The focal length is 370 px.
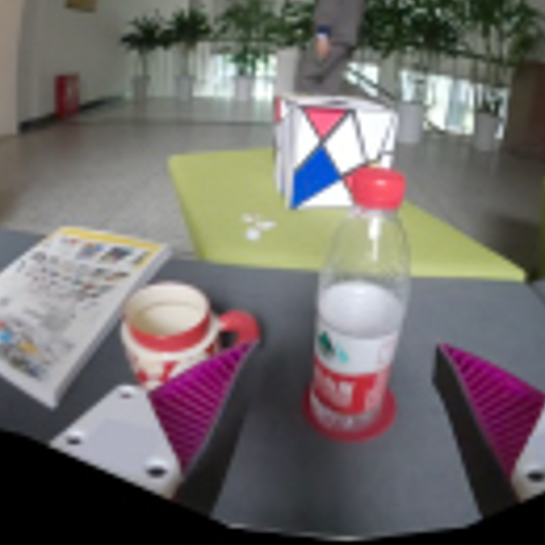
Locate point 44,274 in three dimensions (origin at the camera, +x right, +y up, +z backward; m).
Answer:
(-0.347, -0.021, -0.467)

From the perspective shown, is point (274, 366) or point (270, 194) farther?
point (270, 194)

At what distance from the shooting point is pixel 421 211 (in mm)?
750

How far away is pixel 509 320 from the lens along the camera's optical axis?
0.429 m

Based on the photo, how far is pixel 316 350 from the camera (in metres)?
0.275

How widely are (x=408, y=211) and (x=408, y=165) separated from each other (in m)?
2.109

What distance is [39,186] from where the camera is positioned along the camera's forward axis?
77.10 inches

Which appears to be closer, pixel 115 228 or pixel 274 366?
pixel 274 366

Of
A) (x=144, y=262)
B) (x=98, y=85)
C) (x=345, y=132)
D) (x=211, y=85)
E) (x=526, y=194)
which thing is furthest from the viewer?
(x=211, y=85)

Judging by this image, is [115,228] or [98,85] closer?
[115,228]

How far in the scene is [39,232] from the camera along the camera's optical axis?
1.449m

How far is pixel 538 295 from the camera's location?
480 millimetres

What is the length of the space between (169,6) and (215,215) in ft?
28.101

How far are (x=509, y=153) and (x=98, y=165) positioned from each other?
4.305m

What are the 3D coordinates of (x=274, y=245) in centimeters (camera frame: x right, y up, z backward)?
(0.3, 4.4, -59.6)

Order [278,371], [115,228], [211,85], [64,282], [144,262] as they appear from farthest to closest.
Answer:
[211,85], [115,228], [144,262], [64,282], [278,371]

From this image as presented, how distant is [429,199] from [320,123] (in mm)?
1590

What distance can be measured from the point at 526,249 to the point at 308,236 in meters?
1.376

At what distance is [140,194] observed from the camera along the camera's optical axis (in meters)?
1.874

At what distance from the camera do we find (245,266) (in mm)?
551

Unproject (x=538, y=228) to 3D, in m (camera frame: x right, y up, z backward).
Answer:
(1.451, 0.194, -1.628)

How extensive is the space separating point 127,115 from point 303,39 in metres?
2.523

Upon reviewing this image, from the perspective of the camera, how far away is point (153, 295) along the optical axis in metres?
0.332
